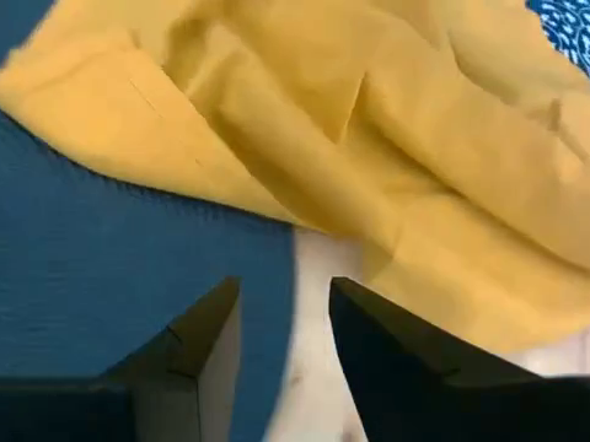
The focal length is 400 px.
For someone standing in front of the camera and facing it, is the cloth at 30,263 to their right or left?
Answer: right
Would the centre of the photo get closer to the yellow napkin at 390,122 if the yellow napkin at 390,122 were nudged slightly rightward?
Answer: no
